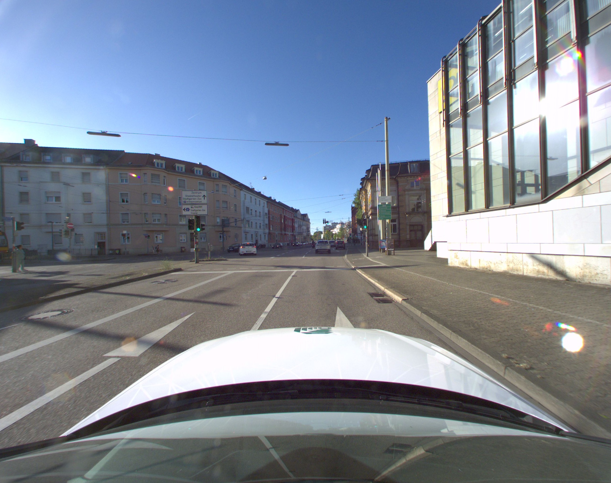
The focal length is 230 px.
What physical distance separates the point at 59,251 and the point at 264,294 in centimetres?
4101

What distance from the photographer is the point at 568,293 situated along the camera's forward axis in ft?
17.0

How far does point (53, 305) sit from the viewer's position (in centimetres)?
568

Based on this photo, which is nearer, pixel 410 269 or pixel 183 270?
pixel 410 269

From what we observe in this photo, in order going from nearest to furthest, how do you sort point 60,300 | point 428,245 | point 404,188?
1. point 60,300
2. point 428,245
3. point 404,188

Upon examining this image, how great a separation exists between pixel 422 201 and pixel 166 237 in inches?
1691

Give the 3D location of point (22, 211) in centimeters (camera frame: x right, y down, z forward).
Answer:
(-4500, -441, 3579)

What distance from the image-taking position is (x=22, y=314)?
491cm

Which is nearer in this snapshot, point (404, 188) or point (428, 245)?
point (428, 245)

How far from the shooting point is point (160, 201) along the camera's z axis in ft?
131

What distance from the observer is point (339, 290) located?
697 centimetres

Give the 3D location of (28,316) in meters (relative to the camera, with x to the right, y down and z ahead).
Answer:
(-6.01, 1.61, 4.88)

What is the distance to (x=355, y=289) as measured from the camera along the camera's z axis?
7.16m

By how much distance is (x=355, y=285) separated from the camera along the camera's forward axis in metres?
7.85

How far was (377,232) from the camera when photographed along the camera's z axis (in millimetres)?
33163

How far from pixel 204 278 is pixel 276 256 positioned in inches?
526

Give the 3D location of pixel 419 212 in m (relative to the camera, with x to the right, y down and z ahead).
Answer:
(14.94, -3.74, 31.26)

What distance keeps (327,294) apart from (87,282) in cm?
896

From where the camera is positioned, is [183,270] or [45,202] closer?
[183,270]

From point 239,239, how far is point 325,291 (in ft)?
167

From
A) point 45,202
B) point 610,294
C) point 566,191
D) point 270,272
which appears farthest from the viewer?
point 45,202

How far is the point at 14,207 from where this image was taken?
35.6 m

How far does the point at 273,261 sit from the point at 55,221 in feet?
140
